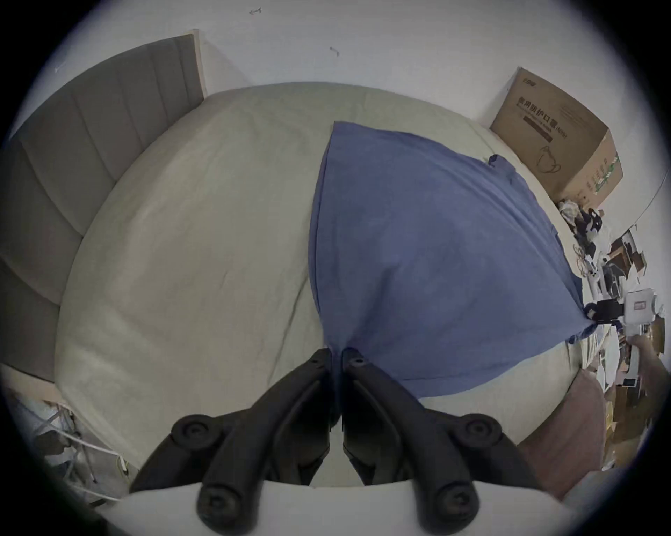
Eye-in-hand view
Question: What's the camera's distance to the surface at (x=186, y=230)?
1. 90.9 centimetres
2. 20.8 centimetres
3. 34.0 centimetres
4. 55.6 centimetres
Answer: 2

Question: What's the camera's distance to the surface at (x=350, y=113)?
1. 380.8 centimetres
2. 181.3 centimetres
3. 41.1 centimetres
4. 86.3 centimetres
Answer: 3

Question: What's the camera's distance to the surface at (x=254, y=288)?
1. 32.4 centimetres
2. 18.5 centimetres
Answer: 2

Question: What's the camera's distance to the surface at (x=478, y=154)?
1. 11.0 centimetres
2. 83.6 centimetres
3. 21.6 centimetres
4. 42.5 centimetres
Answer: 4

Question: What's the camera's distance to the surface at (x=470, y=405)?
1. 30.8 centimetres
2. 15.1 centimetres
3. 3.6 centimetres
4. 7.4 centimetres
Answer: 2

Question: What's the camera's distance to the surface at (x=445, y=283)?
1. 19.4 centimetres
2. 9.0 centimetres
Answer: 1

